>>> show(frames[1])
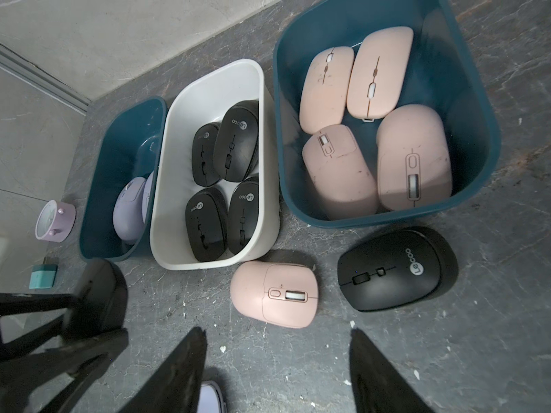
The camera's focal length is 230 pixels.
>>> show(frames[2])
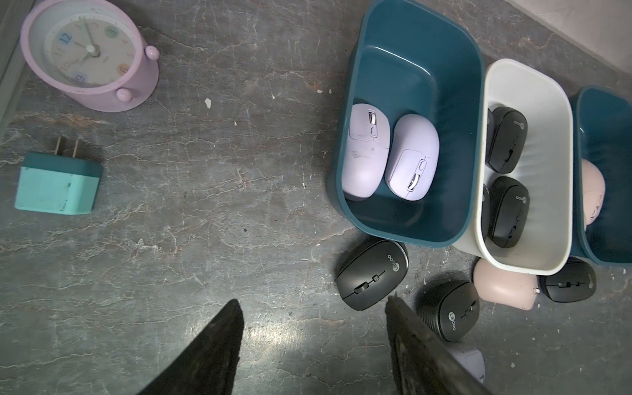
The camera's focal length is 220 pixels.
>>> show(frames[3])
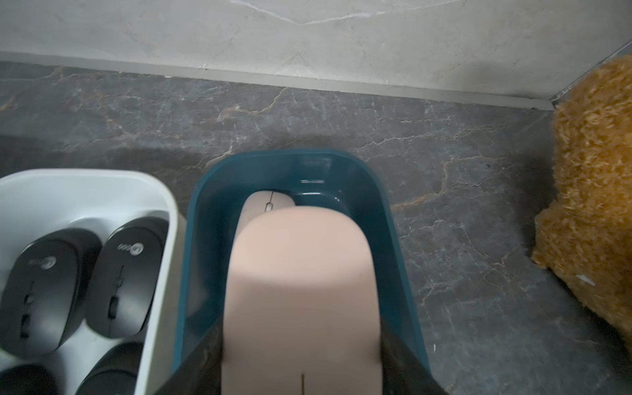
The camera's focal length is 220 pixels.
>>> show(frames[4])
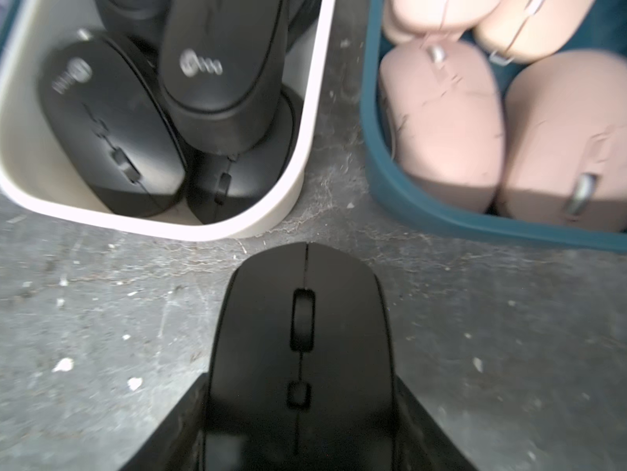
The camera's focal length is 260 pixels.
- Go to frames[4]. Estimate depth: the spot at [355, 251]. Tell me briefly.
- 0.166 m, roughly.
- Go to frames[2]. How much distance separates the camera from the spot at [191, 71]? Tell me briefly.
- Close to 0.240 m.
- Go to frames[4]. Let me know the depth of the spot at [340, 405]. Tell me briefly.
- About 0.070 m from the camera.
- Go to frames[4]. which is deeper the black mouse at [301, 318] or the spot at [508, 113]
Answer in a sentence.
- The spot at [508, 113] is further.
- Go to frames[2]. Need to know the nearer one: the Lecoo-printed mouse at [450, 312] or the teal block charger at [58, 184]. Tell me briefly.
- Looks like the teal block charger.
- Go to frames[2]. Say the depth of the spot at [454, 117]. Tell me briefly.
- 0.286 m or so.
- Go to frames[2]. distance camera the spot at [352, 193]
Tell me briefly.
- Depth: 0.255 m.
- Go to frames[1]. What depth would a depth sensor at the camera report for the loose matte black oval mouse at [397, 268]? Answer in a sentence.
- It's roughly 0.192 m from the lens.
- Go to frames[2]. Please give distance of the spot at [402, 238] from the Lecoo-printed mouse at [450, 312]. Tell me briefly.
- Just about 0.137 m.
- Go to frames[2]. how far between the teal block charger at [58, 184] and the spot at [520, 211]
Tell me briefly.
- Straight line: 0.517 m.
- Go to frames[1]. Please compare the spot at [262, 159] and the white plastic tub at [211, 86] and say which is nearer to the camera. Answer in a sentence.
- The spot at [262, 159] sits closer.
